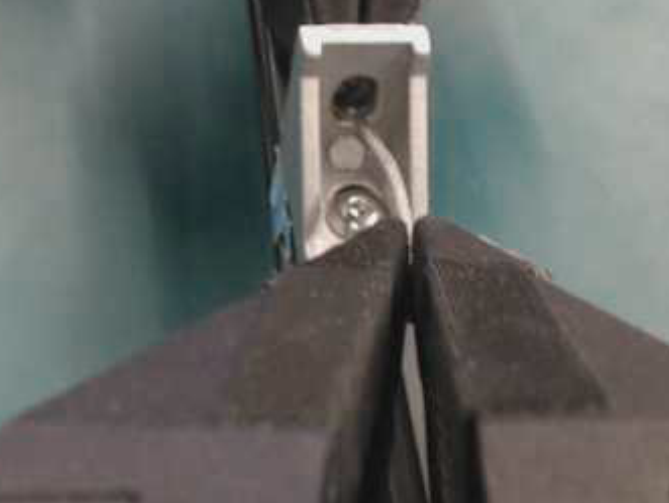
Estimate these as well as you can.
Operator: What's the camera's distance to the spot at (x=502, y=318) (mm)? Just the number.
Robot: 92
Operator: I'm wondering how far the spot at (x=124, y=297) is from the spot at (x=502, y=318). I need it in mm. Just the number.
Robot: 144
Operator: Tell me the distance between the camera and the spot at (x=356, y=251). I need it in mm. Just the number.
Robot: 119
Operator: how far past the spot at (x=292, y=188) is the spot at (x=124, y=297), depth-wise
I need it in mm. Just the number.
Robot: 32
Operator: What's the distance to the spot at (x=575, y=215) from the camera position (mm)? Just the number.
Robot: 253
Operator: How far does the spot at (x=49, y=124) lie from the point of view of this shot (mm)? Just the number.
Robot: 249
